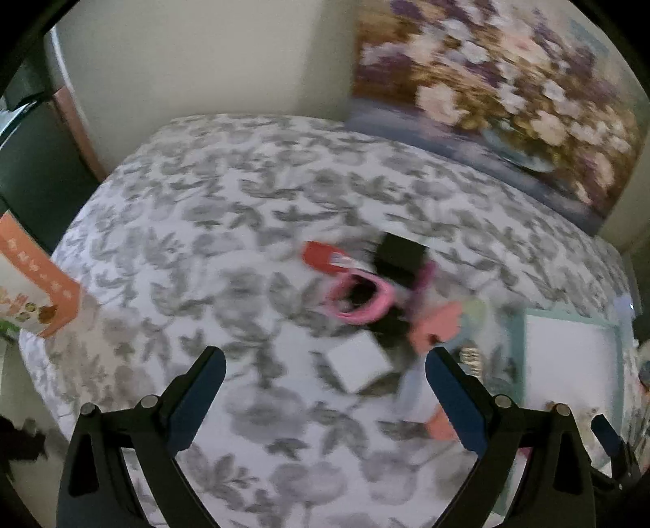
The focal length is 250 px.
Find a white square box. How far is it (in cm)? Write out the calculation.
Pixel: (358, 361)
Opposite edges: (337, 377), (382, 348)
Span in pixels = sqrt((382 - 337)**2 + (377 - 348)**2) = 54 px
Real span ~ 4.3 cm
Depth = focal length * real span / span in pixels = 250 * 4.3 / 54 = 19.9 cm
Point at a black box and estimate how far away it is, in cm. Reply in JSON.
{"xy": [400, 252], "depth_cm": 24.0}
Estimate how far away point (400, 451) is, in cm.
17.6
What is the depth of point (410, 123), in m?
0.34
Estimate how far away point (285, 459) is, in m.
0.17
